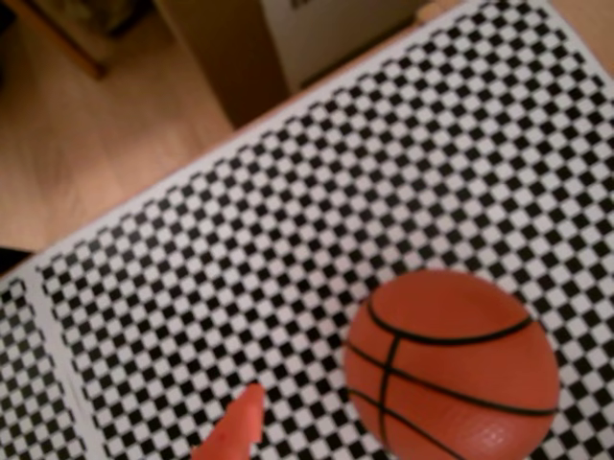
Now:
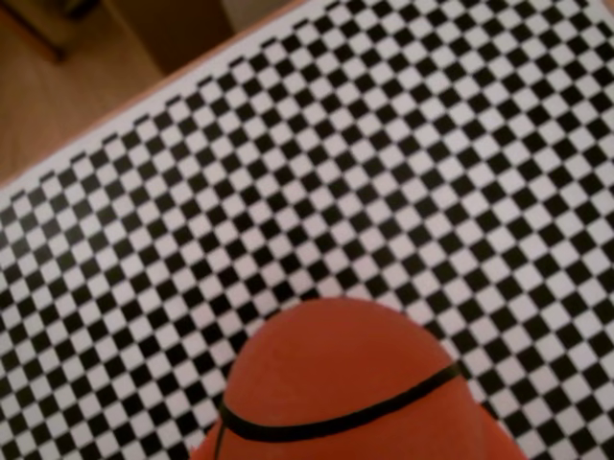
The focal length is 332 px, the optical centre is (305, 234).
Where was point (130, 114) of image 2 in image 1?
[210, 157]
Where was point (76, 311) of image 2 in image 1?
[170, 303]
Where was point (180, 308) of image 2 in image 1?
[247, 302]
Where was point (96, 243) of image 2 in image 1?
[186, 253]
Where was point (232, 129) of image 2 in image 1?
[287, 171]
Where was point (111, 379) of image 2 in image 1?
[196, 353]
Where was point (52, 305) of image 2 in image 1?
[152, 298]
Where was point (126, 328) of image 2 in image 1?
[207, 316]
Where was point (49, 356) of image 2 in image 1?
[149, 337]
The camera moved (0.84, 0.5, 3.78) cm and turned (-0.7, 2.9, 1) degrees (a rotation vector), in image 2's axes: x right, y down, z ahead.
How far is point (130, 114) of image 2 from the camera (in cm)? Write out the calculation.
In image 1: (210, 157)
Lens distortion: small
With the camera's turn undone = (210, 157) rotated by (0.7, -2.9, -1) degrees = (190, 153)
Parallax in x = 190 - 130 = 60 px
Pixels from centre = 190 - 305 = -115 px
Depth = (focal length * move right - pixels from centre * move ahead) / parallax = (332 * 0.84 - (-115) * 3.78) / 60 = (278.88 - (-434.7)) / 60 = 713.58 / 60 = 11.9 cm
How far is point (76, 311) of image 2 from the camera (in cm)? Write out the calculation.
In image 1: (170, 303)
Lens distortion: small
With the camera's turn undone = (170, 303) rotated by (0.7, -2.9, -1) degrees = (152, 303)
Parallax in x = 152 - 76 = 76 px
Pixels from centre = 152 - 305 = -153 px
Depth = (focal length * move right - pixels from centre * move ahead) / parallax = (332 * 0.84 - (-153) * 3.78) / 76 = (278.88 - (-578.34)) / 76 = 857.22 / 76 = 11.3 cm
